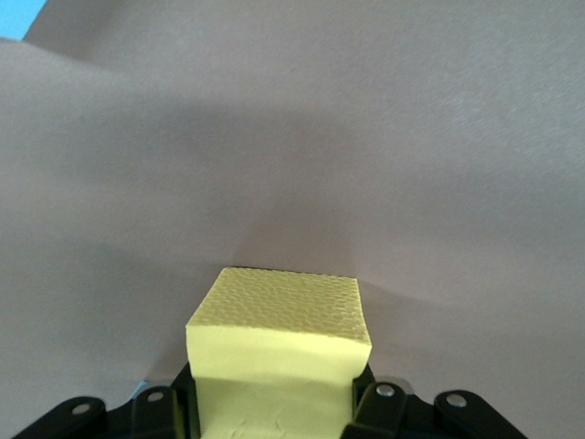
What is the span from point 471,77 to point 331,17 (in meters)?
0.060

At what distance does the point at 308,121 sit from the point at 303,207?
3.6cm

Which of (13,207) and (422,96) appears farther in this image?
(13,207)

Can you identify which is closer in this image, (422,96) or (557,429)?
(422,96)

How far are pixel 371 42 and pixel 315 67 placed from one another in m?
0.024

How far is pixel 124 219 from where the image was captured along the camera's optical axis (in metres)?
0.181

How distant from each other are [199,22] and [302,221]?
92mm

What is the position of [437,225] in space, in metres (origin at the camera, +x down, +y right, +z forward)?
(0.003, 0.062, 0.163)

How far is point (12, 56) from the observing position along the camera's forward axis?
0.551 feet

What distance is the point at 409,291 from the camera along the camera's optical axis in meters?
0.172

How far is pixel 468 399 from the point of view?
0.104m

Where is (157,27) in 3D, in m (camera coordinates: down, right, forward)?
(-0.079, -0.055, 0.157)

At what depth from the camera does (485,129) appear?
0.495 ft

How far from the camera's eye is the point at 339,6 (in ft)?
0.481

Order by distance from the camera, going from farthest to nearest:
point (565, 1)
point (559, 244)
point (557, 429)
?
1. point (557, 429)
2. point (559, 244)
3. point (565, 1)

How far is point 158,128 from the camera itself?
0.551 feet

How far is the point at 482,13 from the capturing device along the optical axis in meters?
0.141

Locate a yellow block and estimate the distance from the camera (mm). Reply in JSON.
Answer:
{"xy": [276, 360], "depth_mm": 116}
